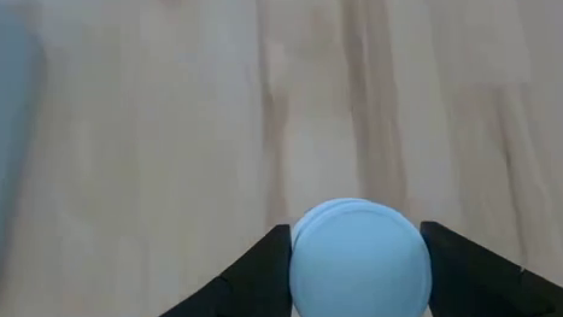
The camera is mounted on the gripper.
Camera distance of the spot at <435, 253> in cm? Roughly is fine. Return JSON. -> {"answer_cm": 9}
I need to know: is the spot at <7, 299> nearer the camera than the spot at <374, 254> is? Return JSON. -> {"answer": false}
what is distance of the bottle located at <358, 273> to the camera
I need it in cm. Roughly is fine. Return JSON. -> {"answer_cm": 9}
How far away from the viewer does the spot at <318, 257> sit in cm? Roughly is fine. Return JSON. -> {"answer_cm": 9}
